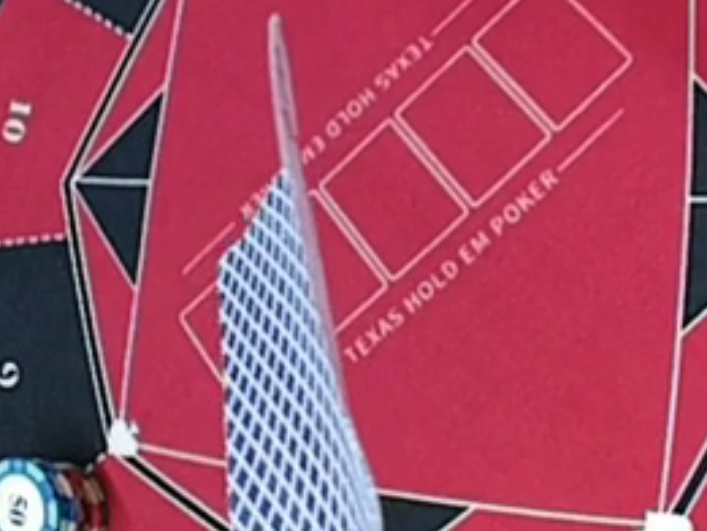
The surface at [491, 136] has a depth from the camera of 30.4 cm.
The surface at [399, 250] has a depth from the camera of 31.4 cm.
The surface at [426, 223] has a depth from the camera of 31.1 cm.
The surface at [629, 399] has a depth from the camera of 27.8 cm.
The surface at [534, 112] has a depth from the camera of 29.9 cm.
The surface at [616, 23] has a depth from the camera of 29.1 cm.
